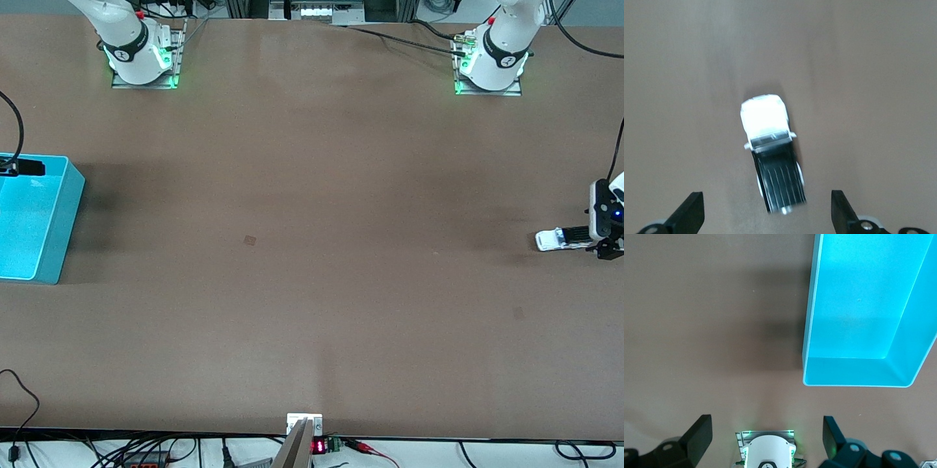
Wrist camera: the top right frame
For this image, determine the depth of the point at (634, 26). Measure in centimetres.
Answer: It's 24.3 centimetres away.
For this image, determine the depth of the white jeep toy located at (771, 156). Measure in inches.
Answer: 9.2 inches or so.
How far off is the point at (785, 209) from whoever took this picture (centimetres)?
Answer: Looks like 27.6 centimetres.
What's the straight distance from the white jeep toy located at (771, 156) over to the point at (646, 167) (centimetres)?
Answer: It's about 15.2 centimetres.
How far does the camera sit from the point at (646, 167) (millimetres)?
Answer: It's roughly 255 millimetres from the lens.
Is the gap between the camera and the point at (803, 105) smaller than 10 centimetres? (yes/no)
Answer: no
